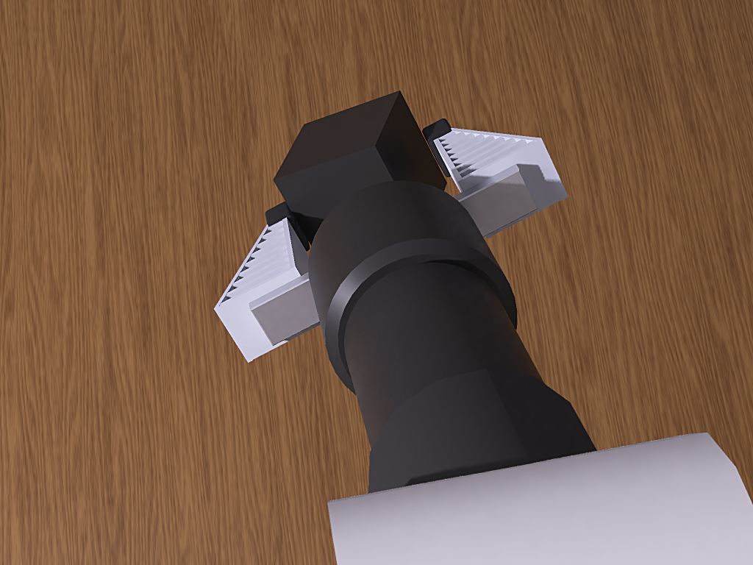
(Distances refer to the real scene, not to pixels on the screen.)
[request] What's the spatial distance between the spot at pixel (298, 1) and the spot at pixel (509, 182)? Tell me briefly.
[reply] Looks like 133.8 centimetres.
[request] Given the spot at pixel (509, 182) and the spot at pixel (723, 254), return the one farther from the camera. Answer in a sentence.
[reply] My answer is the spot at pixel (723, 254).
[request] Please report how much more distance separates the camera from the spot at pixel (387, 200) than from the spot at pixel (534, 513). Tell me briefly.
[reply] Close to 17.6 centimetres.
